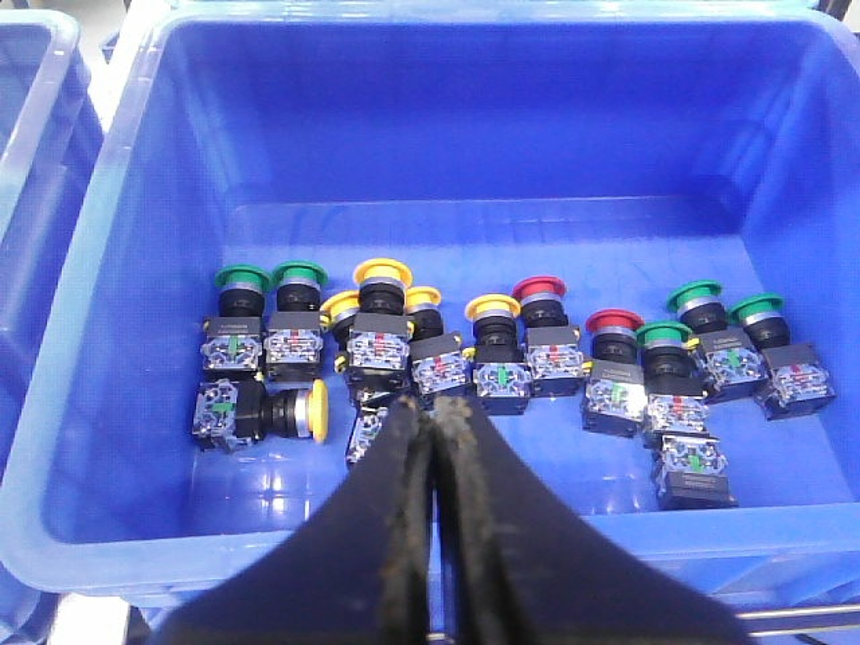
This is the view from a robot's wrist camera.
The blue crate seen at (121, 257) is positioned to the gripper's left.
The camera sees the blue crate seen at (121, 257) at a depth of 30 centimetres.
